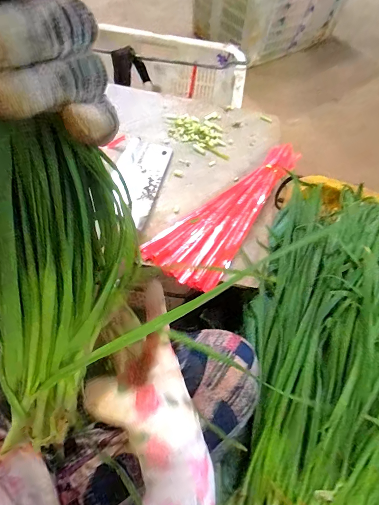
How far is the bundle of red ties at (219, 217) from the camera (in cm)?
54.5
